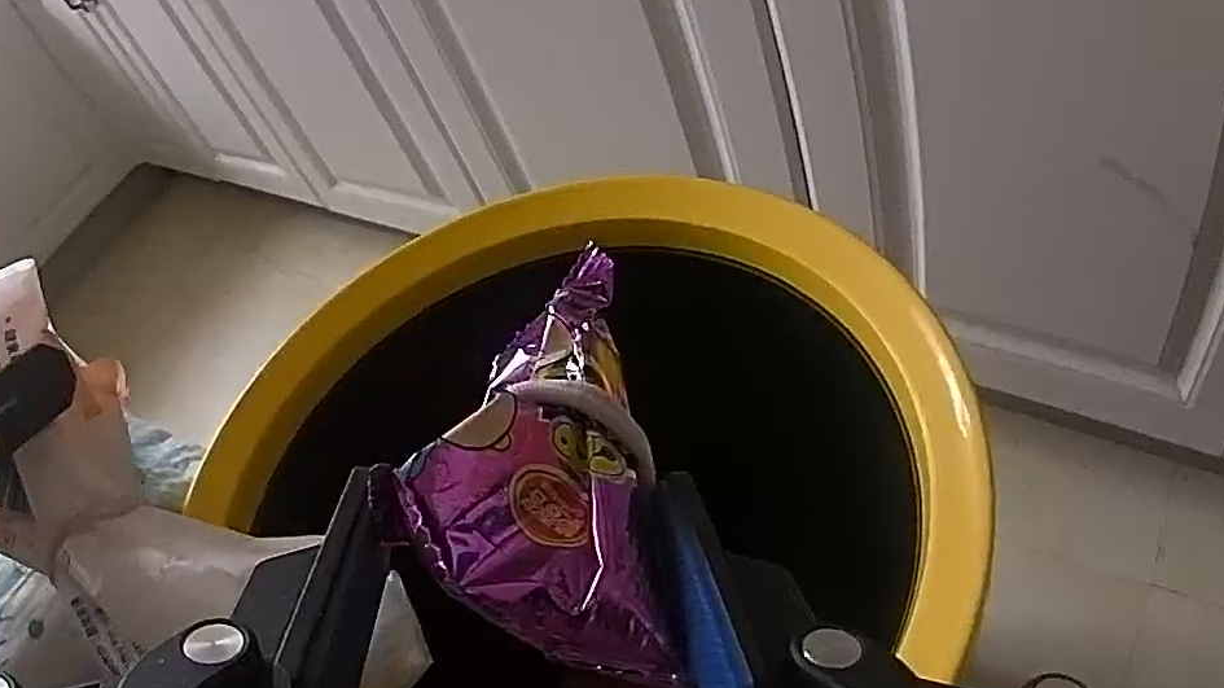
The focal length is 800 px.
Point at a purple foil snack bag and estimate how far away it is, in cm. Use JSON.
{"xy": [521, 503], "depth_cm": 11.3}
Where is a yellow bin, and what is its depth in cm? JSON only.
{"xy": [786, 368], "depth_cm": 29.2}
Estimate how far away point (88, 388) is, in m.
0.197
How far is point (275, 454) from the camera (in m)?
0.305
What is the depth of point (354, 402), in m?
0.329
